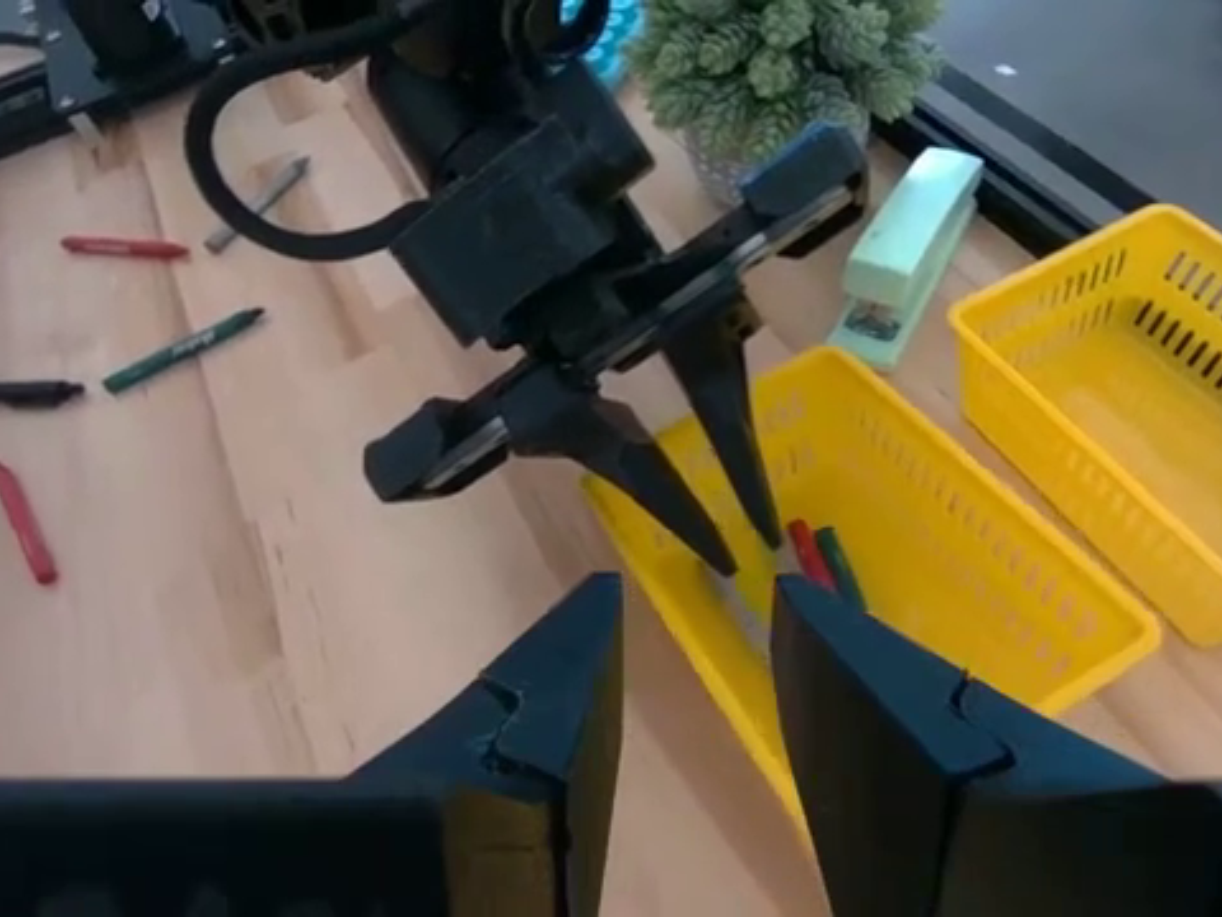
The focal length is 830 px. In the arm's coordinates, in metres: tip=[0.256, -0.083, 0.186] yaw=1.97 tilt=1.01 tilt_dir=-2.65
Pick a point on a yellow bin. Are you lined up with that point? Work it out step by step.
Yellow bin: pixel (1213, 419)
Going straight down, the gripper lands at: (751, 883)
Offset right in the image ≈ 0.200 m
Offset up in the image ≈ 0.164 m
Image right, in the arm's axes = (cos(yaw), sin(yaw)) = (cos(1.97), sin(1.97)) = (-0.389, 0.921)
Image up, in the arm's axes = (-sin(yaw), cos(yaw)) = (-0.921, -0.389)
Move = offset right × image right + offset up × image up = 0.200 × (-0.389, 0.921) + 0.164 × (-0.921, -0.389) = (-0.229, 0.120) m
New position = tip + move = (0.256, -0.083) + (-0.229, 0.120) = (0.027, 0.037) m
Distance to move = √((-0.229)² + 0.120²) = 0.259 m
Lined up (within 0.02 m)? 0.259 ≥ 0.02, so no
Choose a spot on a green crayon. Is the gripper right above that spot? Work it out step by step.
Green crayon: pixel (240, 319)
Going straight down, the gripper lands at: (751, 883)
Offset right in the image ≈ -0.246 m
Offset up in the image ≈ 0.271 m
Image right, in the arm's axes = (cos(yaw), sin(yaw)) = (cos(1.97), sin(1.97)) = (-0.389, 0.921)
Image up, in the arm's axes = (-sin(yaw), cos(yaw)) = (-0.921, -0.389)
Move = offset right × image right + offset up × image up = -0.246 × (-0.389, 0.921) + 0.271 × (-0.921, -0.389) = (-0.154, -0.332) m
New position = tip + move = (0.256, -0.083) + (-0.154, -0.332) = (0.102, -0.415) m
Distance to move = √((-0.154)² + (-0.332)²) = 0.366 m
Lined up (within 0.02 m)? 0.366 ≥ 0.02, so no
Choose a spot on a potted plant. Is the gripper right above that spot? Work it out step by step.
Potted plant: pixel (754, 67)
Going straight down, the gripper lands at: (751, 883)
Offset right in the image ≈ 0.028 m
Offset up in the image ≈ 0.288 m
Image right, in the arm's axes = (cos(yaw), sin(yaw)) = (cos(1.97), sin(1.97)) = (-0.389, 0.921)
Image up, in the arm's axes = (-sin(yaw), cos(yaw)) = (-0.921, -0.389)
Move = offset right × image right + offset up × image up = 0.028 × (-0.389, 0.921) + 0.288 × (-0.921, -0.389) = (-0.276, -0.086) m
New position = tip + move = (0.256, -0.083) + (-0.276, -0.086) = (-0.020, -0.169) m
Distance to move = √((-0.276)² + (-0.086)²) = 0.289 m
Lined up (within 0.02 m)? 0.289 ≥ 0.02, so no
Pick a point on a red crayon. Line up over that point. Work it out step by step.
Red crayon: pixel (8, 485)
Going straight down, the gripper lands at: (751, 883)
Offset right in the image ≈ -0.339 m
Offset up in the image ≈ 0.176 m
Image right, in the arm's axes = (cos(yaw), sin(yaw)) = (cos(1.97), sin(1.97)) = (-0.389, 0.921)
Image up, in the arm's axes = (-sin(yaw), cos(yaw)) = (-0.921, -0.389)
Move = offset right × image right + offset up × image up = -0.339 × (-0.389, 0.921) + 0.176 × (-0.921, -0.389) = (-0.030, -0.381) m
New position = tip + move = (0.256, -0.083) + (-0.030, -0.381) = (0.226, -0.464) m
Distance to move = √((-0.030)² + (-0.381)²) = 0.382 m
Lined up before moving (within 0.02 m)? 0.382 ≥ 0.02, so no
